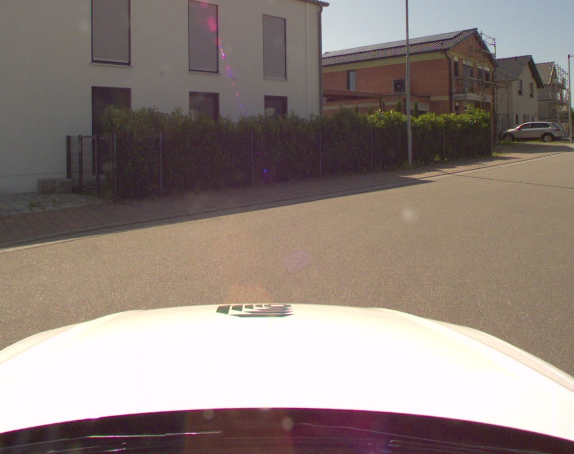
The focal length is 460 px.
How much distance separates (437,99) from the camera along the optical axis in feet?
91.7

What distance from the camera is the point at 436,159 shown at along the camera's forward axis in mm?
17987

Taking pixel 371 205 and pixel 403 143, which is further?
pixel 403 143

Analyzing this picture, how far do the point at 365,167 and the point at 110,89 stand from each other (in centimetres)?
837

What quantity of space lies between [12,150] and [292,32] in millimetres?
9656

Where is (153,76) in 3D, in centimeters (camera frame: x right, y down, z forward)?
(-368, -403, 1187)

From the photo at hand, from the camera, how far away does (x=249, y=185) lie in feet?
36.5

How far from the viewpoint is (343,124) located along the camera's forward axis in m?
13.7

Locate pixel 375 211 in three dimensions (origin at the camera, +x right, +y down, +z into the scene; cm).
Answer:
(155, -29, 843)

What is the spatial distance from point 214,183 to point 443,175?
7.30m

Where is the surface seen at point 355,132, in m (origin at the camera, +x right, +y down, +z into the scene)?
(2.11, -2.86, 14.07)

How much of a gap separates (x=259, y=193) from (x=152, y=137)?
2611 mm

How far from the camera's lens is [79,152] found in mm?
10306

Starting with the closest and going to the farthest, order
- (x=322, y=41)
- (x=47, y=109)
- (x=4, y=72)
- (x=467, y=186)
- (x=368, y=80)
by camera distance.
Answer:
(x=4, y=72)
(x=47, y=109)
(x=467, y=186)
(x=322, y=41)
(x=368, y=80)

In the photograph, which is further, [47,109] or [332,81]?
[332,81]

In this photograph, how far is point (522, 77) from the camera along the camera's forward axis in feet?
134

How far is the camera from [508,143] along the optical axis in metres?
32.3

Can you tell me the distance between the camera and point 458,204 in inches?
365

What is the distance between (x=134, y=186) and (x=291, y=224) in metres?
3.69

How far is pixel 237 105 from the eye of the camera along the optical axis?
13.9 meters

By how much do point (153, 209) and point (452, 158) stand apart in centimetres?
1482

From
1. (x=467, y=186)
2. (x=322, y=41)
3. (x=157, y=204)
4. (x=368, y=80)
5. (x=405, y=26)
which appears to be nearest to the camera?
(x=157, y=204)

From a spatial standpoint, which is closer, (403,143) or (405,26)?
(405,26)
